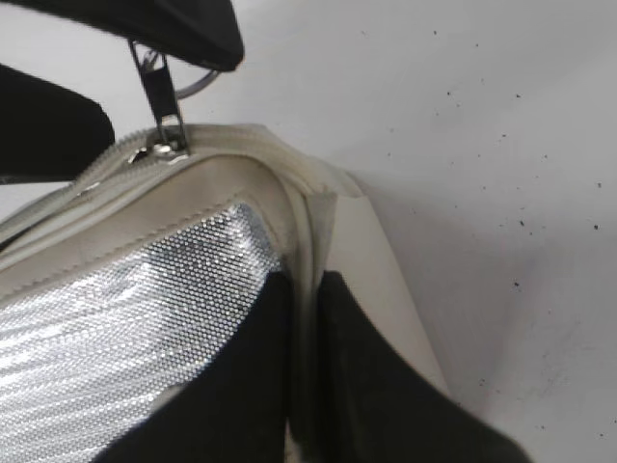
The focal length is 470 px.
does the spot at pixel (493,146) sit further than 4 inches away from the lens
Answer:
Yes
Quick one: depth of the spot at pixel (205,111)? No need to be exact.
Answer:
About 8 inches
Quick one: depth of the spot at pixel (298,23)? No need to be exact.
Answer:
About 8 inches
